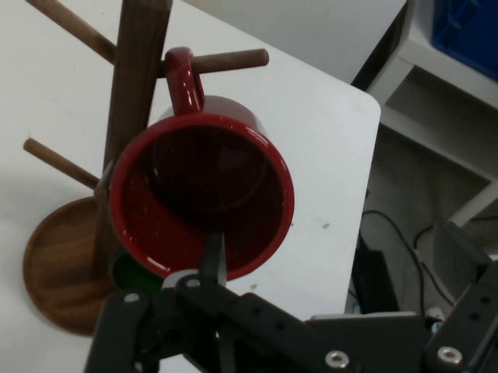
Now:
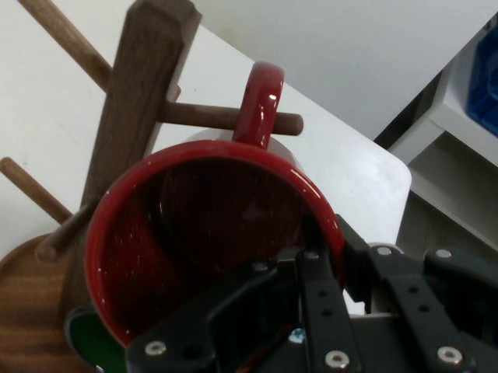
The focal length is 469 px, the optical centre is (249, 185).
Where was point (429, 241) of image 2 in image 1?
[415, 175]
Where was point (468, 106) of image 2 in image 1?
[433, 38]
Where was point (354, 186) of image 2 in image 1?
[329, 125]
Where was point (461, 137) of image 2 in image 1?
[430, 68]
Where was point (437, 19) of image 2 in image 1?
out of view
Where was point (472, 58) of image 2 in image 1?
out of view
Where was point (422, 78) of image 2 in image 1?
[386, 16]
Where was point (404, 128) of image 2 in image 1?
[378, 69]
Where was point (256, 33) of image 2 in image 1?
out of view
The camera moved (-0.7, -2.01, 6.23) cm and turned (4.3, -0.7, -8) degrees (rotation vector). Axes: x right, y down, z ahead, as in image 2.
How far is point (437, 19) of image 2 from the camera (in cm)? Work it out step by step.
Same point in image 1: out of view, so can't triangulate
Depth by eye ≈ 91.7 cm
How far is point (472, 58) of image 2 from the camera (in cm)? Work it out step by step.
Same point in image 1: out of view, so can't triangulate
Depth by eye ≈ 123.7 cm
